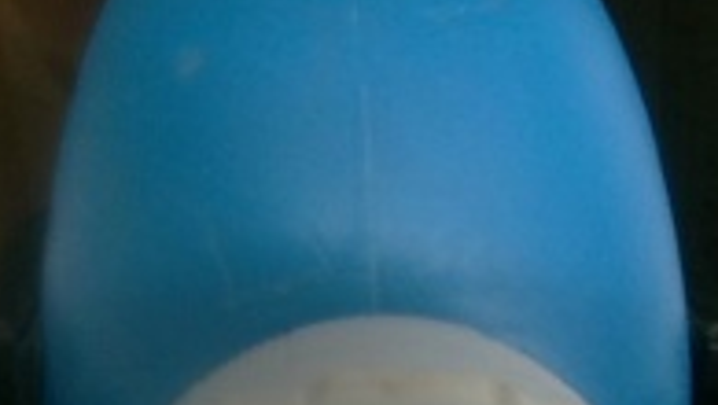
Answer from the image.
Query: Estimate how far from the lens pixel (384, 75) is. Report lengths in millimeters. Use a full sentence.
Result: Pixel (384, 75) has a depth from the camera of 76 millimeters.
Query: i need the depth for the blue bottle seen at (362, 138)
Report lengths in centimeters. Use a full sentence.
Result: The estimated depth of the blue bottle seen at (362, 138) from the camera is 7.4 centimeters.
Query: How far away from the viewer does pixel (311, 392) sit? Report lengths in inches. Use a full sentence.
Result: Measured from the camera, pixel (311, 392) is 2.4 inches away.
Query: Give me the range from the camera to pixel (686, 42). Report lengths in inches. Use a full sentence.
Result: Looking through the camera, pixel (686, 42) is about 3.4 inches away.
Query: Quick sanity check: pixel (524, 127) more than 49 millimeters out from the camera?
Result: yes
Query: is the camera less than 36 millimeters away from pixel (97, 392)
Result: no
